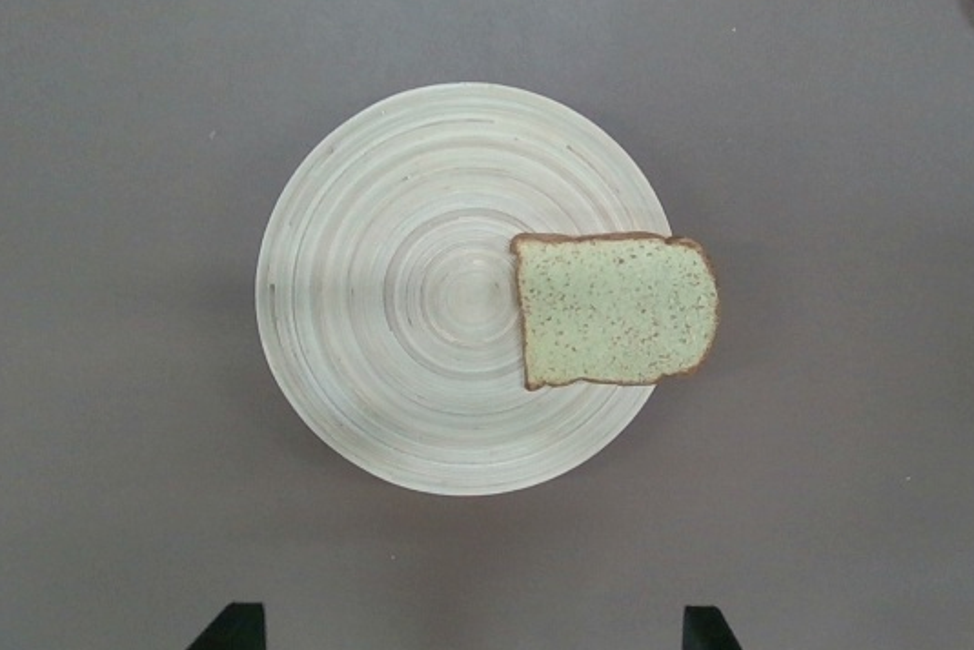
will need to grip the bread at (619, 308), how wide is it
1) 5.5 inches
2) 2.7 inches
1

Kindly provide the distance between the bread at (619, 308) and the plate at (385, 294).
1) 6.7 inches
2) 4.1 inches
1

